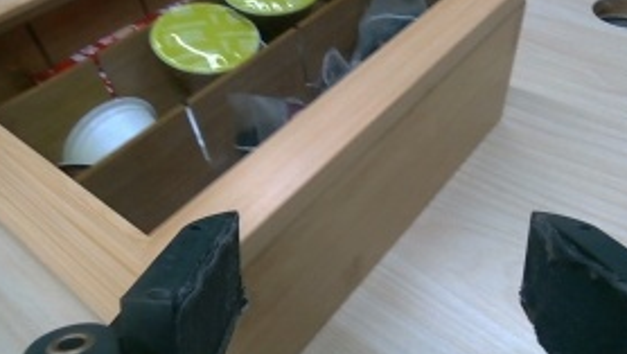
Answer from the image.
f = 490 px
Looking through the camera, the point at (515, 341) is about 19.4cm away.
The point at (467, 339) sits 19.8cm from the camera.
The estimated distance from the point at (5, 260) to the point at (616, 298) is 28.1cm.
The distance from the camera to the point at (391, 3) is 24.6cm.
